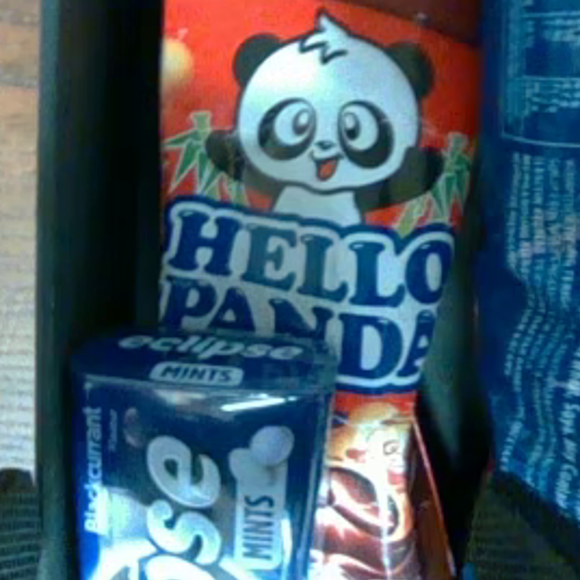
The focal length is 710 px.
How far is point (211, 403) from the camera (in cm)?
9.8
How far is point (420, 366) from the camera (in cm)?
11.6
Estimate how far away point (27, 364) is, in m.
0.176
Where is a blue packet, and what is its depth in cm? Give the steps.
Position in the image: (204, 403)
Opposite edges: (78, 490), (316, 488)
Span in the image = sqrt((316 - 78)^2 + (490 - 488)^2) = 238 px
True span: about 3.5 cm
Distance = focal length * true span / span in the image = 710 * 3.5 / 238 = 10.4 cm
